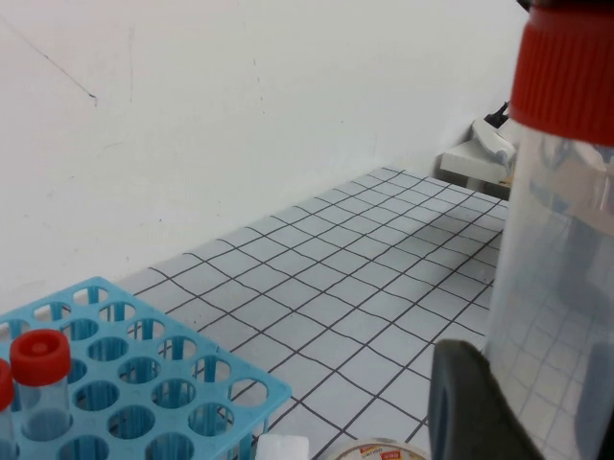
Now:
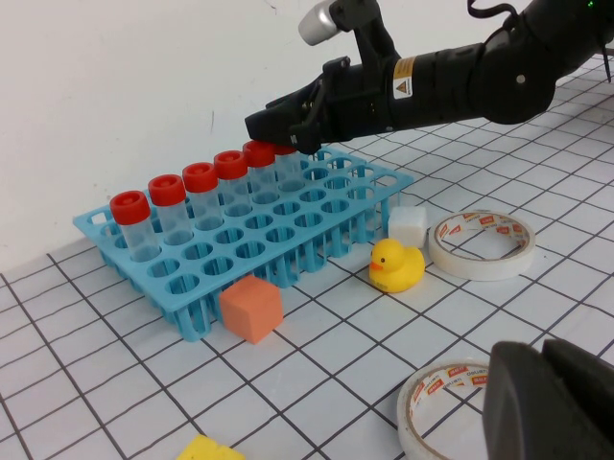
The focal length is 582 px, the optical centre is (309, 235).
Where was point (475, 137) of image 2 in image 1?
[348, 290]
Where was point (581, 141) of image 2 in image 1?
[470, 309]
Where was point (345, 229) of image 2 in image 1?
out of view
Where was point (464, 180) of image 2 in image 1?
[346, 366]
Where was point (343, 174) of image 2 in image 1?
[183, 375]
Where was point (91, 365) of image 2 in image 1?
out of view
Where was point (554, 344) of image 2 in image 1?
on the gripper
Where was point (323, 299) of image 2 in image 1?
out of view
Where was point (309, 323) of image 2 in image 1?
out of view
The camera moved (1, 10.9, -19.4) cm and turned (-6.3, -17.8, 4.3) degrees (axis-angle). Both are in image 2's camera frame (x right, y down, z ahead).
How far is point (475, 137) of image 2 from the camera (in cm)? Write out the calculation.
In image 1: (348, 290)
Lens distortion: small
Without the rotation = (348, 290) rotated by (6.3, 17.8, -4.3) degrees = (541, 217)
Disparity in y = 217 - 137 = 80 px
Pixels from centre = 217 - 235 = -18 px
Depth = (focal length · move down - pixels from centre · move ahead) / disparity = (582 · 10.9 - (-18) · (-19.4)) / 80 = (6343.8 - 349.2) / 80 = 5994.6 / 80 = 74.9 cm
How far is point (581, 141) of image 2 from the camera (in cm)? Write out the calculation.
In image 1: (470, 309)
Lens distortion: small
Without the rotation = (470, 309) rotated by (6.3, 17.8, -4.3) degrees = (692, 229)
Disparity in x = 692 - 581 = 111 px
Pixels from centre = 692 - 309 = 383 px
Depth = (focal length · move right - pixels from centre · move ahead) / disparity = (582 · 1 - 383 · (-19.4)) / 111 = (582 - (-7430.2)) / 111 = 8012.2 / 111 = 72.2 cm
